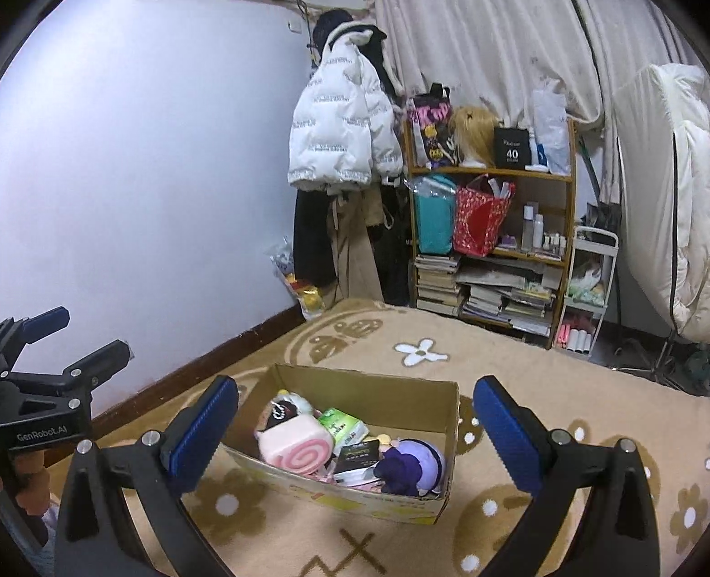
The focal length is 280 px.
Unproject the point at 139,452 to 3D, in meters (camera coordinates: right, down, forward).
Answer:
(-0.062, 0.046, 0.052)

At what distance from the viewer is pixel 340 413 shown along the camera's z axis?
33.6 centimetres

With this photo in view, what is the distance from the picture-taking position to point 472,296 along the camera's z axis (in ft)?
3.776

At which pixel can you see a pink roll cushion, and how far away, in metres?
[295,447], 0.256 metres

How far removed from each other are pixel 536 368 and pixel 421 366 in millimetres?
225

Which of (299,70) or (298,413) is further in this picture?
(299,70)

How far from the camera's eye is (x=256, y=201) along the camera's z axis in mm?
1228

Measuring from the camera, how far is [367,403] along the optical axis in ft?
1.126

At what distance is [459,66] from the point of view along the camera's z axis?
35.41 inches

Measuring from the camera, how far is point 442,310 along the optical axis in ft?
4.055

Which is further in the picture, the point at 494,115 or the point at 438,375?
the point at 494,115

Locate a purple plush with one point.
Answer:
(415, 463)

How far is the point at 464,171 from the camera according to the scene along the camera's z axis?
968 mm

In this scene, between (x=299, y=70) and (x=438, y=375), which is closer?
(x=438, y=375)

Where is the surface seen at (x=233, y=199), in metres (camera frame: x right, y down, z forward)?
(-0.550, -0.406, 1.147)

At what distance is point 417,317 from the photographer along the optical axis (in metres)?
0.642

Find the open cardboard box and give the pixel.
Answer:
(450, 431)

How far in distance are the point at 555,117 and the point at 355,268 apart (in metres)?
1.092

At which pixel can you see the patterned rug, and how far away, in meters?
[560, 377], 0.389 meters

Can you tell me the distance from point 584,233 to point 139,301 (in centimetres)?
175.4

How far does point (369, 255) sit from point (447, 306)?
421mm
